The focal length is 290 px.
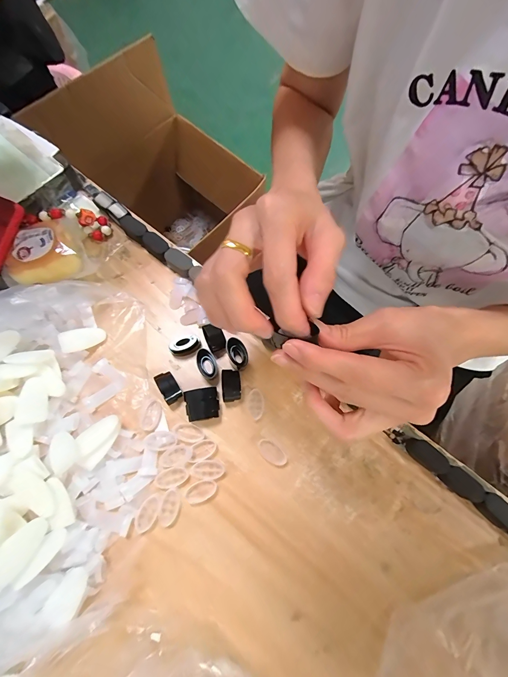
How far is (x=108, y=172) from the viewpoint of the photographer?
2.656ft

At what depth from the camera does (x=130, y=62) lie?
27.17 inches

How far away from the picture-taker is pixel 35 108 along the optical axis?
23.58 inches

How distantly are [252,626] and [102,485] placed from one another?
0.18 m

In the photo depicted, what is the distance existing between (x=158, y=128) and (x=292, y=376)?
34.88 inches

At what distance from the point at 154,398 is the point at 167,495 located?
3.80 inches

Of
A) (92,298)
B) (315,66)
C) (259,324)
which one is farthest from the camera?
(92,298)

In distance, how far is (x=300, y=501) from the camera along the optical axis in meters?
0.29

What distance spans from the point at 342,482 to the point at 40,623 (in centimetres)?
28.3

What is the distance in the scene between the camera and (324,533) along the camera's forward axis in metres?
0.28

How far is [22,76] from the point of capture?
619 millimetres

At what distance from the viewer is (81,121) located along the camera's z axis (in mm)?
685

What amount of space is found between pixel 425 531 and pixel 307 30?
452 mm

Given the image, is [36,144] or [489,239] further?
[36,144]

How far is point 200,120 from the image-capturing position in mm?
1415

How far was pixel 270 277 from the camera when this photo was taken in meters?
0.17

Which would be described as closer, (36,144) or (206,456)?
(206,456)

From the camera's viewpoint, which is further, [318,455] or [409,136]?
[318,455]

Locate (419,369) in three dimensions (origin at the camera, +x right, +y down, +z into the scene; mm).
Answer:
(96, 18, 169)

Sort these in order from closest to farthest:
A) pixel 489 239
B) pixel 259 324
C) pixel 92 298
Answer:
pixel 259 324
pixel 489 239
pixel 92 298

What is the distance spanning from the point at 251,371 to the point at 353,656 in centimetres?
26.2

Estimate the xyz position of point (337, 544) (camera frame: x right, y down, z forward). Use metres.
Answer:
(0.079, 0.195, 0.277)

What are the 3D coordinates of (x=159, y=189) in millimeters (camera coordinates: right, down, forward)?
(-318, -500, 981)
